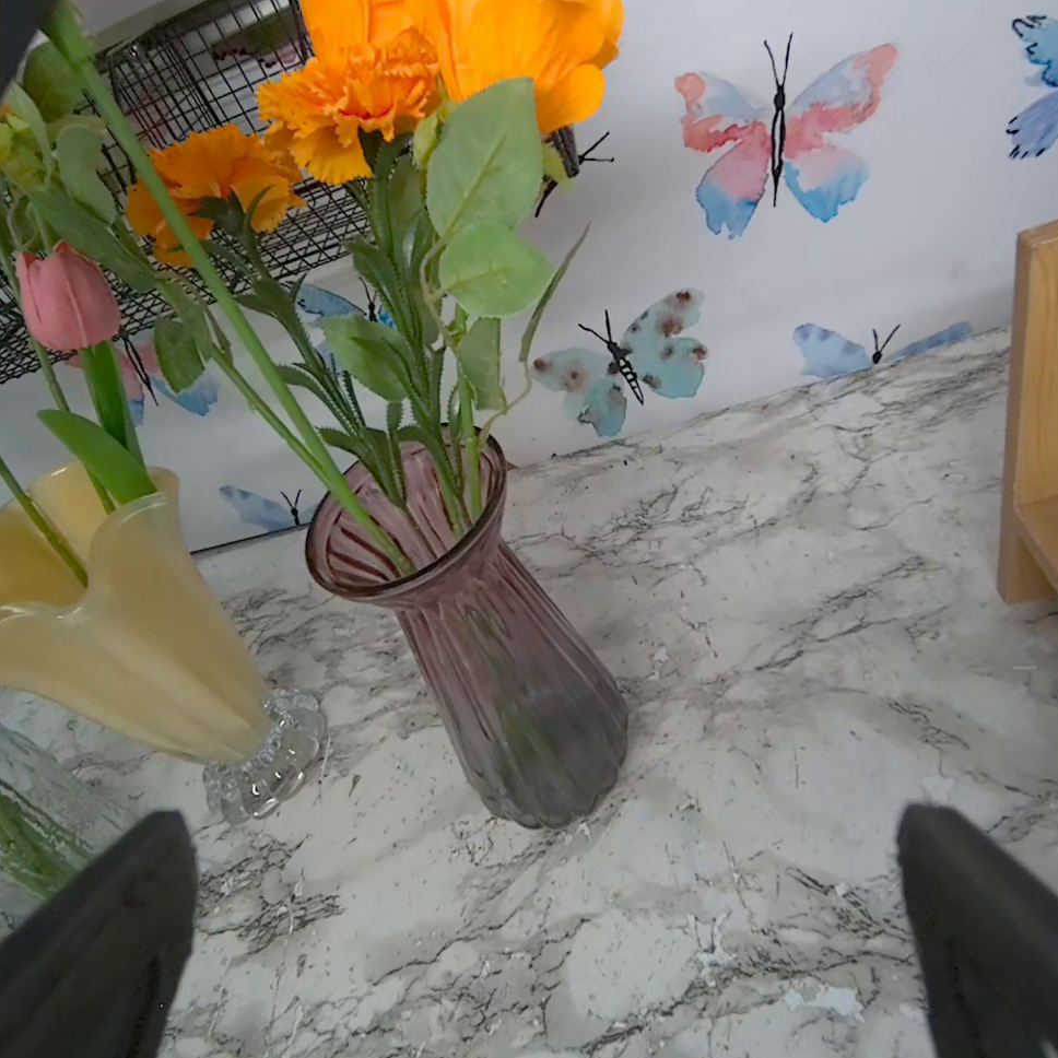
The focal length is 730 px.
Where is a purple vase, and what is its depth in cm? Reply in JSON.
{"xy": [519, 683], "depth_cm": 36.8}
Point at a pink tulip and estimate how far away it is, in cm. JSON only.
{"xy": [68, 301], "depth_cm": 32.5}
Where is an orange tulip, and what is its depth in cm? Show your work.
Location: (535, 10)
Endpoints: (443, 21), (618, 39)
Size in the image = sqrt((618 - 443)**2 + (39 - 21)**2) = 176 px
Actual size ~ 6.2 cm
Depth = focal length * actual size / size in the image = 730 * 6.2 / 176 = 25.7 cm
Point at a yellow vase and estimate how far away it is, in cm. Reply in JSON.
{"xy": [126, 647], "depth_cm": 37.9}
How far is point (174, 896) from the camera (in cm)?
9.2
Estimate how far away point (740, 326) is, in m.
0.594
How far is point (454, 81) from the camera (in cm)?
25.7
